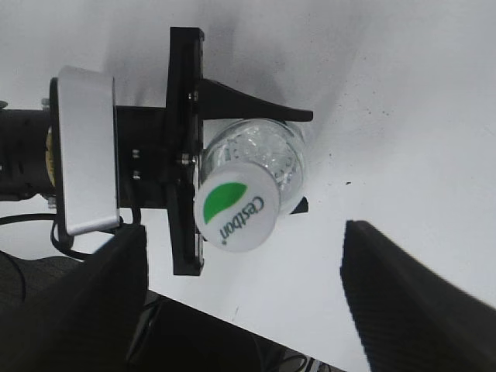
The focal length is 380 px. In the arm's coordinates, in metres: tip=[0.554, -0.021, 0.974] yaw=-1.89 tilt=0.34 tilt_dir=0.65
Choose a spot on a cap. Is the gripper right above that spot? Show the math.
Cap: pixel (236, 206)
Spot straight below the gripper: (258, 231)
Error right in the image: about -0.008 m
Error up in the image: about 0.009 m
Image right, in the arm's axes = (cos(yaw), sin(yaw)) = (cos(-1.89), sin(-1.89)) = (-0.314, -0.949)
Image up, in the arm's axes = (-sin(yaw), cos(yaw)) = (0.949, -0.314)
Move = error right * image right + error up * image up = -0.008 * (-0.314, -0.949) + 0.009 * (0.949, -0.314) = (0.011, 0.005) m
Goal = tip + move = (0.554, -0.021) + (0.011, 0.005) = (0.565, -0.016) m
Length of the move = sqrt(0.011^2 + 0.005^2) = 0.012 m
Lined up (within 0.02 m)? 0.012 < 0.02, so yes
